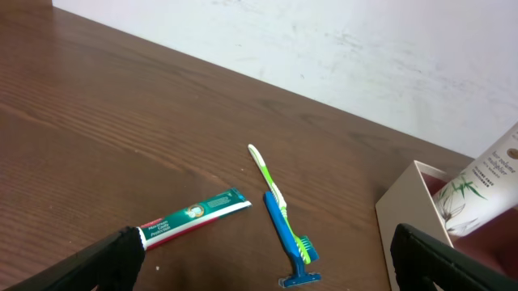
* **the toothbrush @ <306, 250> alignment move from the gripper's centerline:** Right 1.9 in, then down 5.7 in
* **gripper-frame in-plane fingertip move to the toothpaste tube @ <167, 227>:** Left 3.3 in, then down 3.8 in
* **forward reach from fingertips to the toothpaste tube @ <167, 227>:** 4.3 in
